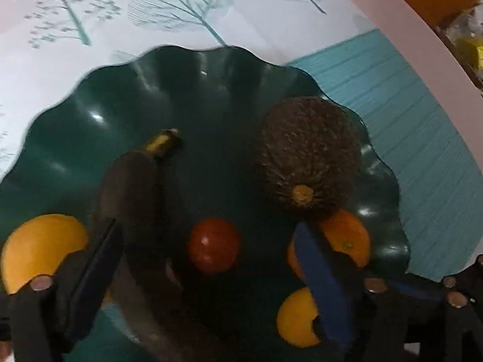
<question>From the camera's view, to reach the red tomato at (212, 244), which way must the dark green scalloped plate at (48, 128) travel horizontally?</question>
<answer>Right</answer>
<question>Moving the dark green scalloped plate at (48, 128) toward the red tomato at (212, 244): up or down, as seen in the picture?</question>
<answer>Down</answer>
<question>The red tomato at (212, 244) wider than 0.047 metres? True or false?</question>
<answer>False</answer>
